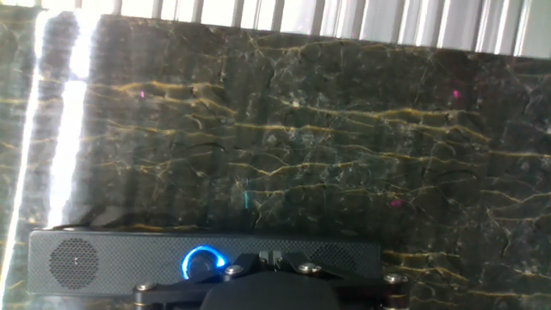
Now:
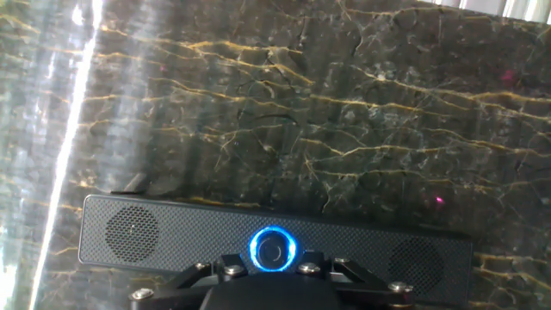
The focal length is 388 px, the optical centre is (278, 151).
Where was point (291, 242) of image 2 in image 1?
[219, 258]
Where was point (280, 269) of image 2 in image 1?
hidden
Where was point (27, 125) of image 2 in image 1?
out of view
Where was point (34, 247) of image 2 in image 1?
out of view
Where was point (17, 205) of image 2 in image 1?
out of view
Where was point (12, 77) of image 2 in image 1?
out of view
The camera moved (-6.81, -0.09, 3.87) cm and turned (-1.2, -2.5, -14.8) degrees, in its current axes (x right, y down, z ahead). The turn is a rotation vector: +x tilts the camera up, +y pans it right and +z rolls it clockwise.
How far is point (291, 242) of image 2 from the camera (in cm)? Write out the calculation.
Match in image 1: (219, 258)
Lens distortion: small
Corrected for the turn = (219, 258) rotated by (1.2, 2.5, 14.8) degrees = (212, 232)
Shift in x = 212 − 291 = -79 px
Pixels from centre = 212 − 278 = -66 px
Depth = (focal length × move right − pixels from centre × move ahead) / shift = (388 × (-6.81) − (-66) × 3.87) / (-79) = (-2642.28 − (-255.42)) / (-79) = -2386.86 / (-79) = 30.2 cm
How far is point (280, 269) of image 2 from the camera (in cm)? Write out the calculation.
Match in image 1: hidden, so can't triangulate
Depth by eye ≈ 29.6 cm
